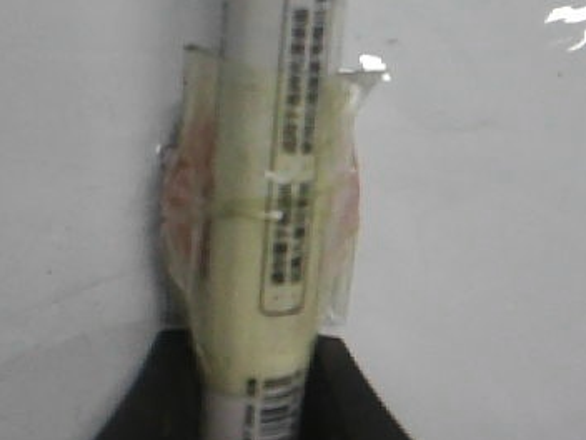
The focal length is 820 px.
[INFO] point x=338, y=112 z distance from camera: 94 mm.
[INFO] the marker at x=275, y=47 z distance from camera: 87 mm.
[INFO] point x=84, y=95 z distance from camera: 117 mm.
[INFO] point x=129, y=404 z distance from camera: 93 mm.
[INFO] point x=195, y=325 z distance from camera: 103 mm.
